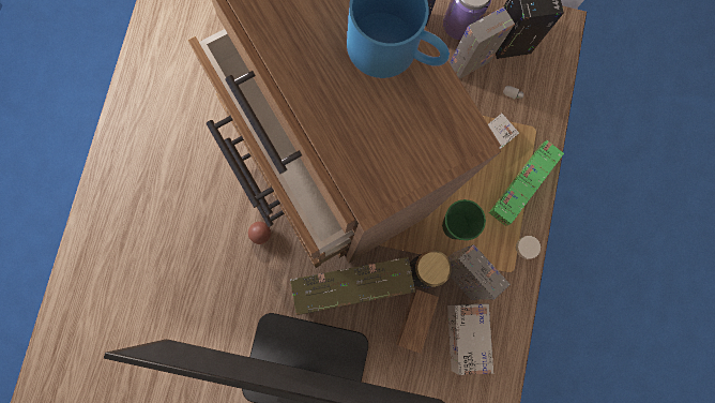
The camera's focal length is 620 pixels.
Question: Compute the norm of the vector from point (345,176) to the box at (526,183). In m, please.
Answer: 0.648

Question: I want to know how far the can at (430,269) is from the camera. In m, please.
Answer: 1.128

Question: please estimate depth for the box at (526,183)
In m, please.
Answer: 1.247

Question: which is deeper the jar at (467,4) or the mug at (390,20)
Answer: jar

Question: If you measured from the camera, would point (345,176) or point (239,369) be closer?
Answer: point (345,176)

Question: Is point (310,191) nearer to the point the photo was taken from than point (564,185)? Answer yes or no.
Answer: yes

Question: depth check: point (270,229) beyond point (355,118)? Answer yes or no.
Answer: yes

